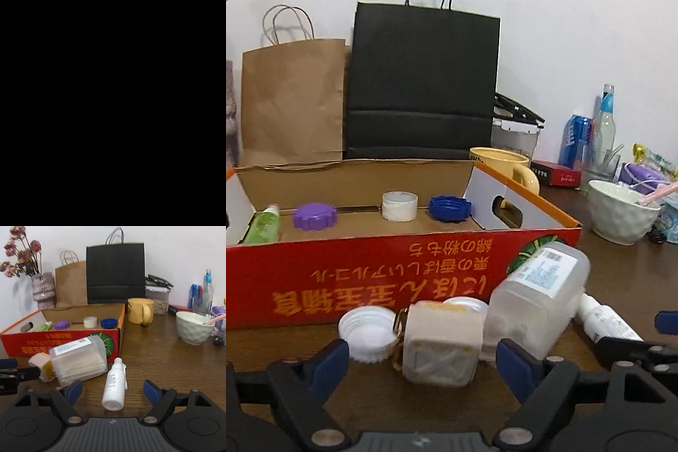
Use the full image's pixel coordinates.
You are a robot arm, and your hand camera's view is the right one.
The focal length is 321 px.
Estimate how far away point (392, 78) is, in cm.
46.6
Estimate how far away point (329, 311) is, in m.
0.218
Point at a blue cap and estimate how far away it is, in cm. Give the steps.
Pixel: (449, 207)
Edges: (428, 208), (471, 210)
Apparent span = √((471 − 428)² + (210 − 208)²) = 43 px
Actual span ≈ 5.5 cm
Depth = focal length × actual span ÷ apparent span = 321 × 5.5 ÷ 43 = 41.1 cm
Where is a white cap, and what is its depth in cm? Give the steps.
Pixel: (399, 205)
Edges: (381, 206), (417, 207)
Apparent span = √((417 − 381)² + (207 − 206)²) = 36 px
Actual span ≈ 4.5 cm
Depth = focal length × actual span ÷ apparent span = 321 × 4.5 ÷ 36 = 40.1 cm
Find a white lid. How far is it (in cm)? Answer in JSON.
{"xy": [368, 332], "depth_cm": 19.8}
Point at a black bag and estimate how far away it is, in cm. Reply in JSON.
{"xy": [423, 82], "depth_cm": 47.7}
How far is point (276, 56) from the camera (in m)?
0.447
